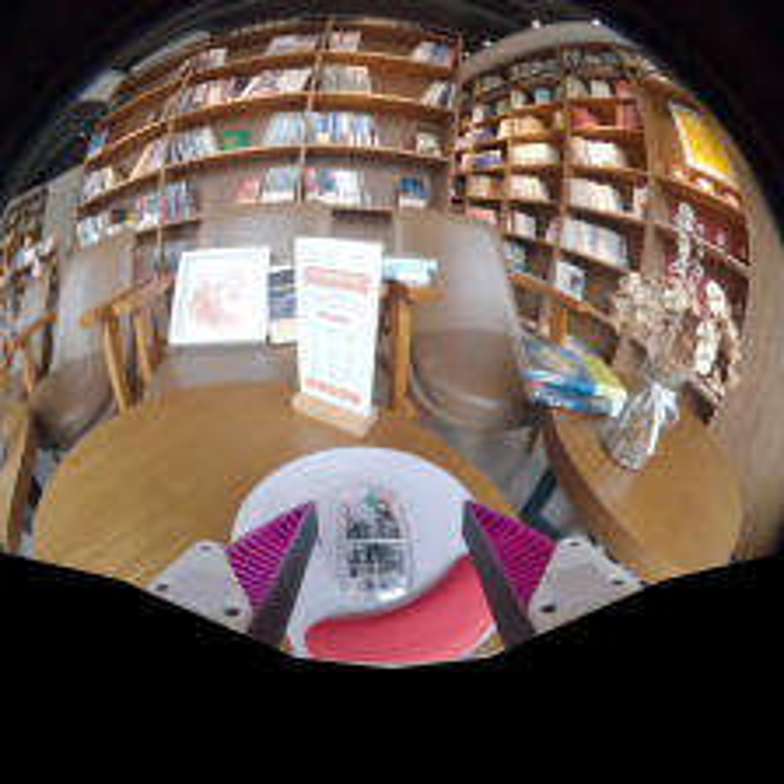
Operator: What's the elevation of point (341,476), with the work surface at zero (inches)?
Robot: It's 0.0 inches up.
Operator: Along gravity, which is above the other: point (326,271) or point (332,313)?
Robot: It's point (326,271).
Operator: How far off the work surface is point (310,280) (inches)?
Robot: Its height is 6.8 inches.
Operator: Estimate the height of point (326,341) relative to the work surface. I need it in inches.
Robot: Its height is 4.1 inches.
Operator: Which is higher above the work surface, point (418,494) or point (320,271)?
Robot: Point (320,271) is higher.
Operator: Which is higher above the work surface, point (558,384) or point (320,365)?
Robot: Point (320,365) is higher.
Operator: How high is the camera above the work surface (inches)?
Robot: It's 9.5 inches up.
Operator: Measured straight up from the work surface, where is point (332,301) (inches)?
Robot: It's 6.0 inches up.
